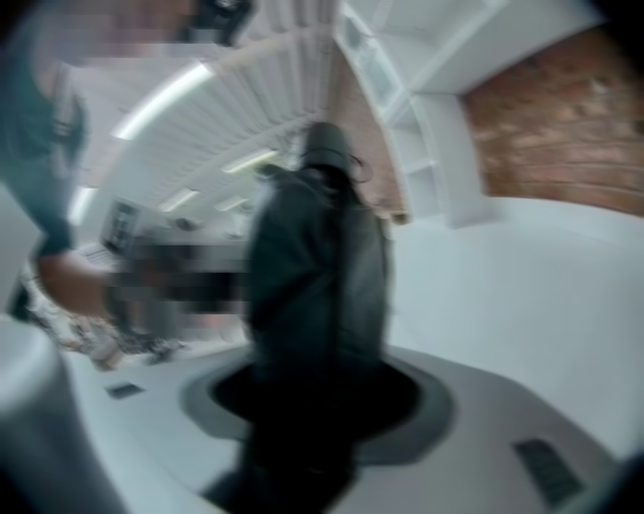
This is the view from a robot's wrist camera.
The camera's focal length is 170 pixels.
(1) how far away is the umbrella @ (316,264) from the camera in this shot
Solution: 71 mm
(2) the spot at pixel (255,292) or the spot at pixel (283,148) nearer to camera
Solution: The spot at pixel (255,292)
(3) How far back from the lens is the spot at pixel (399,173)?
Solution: 714 mm
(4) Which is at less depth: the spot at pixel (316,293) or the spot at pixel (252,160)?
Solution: The spot at pixel (316,293)
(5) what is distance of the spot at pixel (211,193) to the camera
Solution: 3984 mm
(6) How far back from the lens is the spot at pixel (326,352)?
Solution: 64 mm
